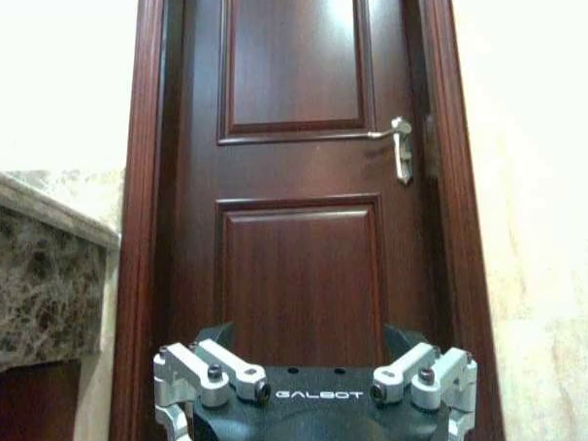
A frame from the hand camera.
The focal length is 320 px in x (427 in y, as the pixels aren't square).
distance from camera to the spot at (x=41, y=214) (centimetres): 50
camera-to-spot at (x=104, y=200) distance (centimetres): 75
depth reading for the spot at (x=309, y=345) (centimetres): 80
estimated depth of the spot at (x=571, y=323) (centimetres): 70
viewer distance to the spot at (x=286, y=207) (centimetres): 87
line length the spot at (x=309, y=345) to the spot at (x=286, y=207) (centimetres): 28
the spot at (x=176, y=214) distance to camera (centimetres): 86
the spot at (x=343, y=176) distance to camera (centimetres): 88
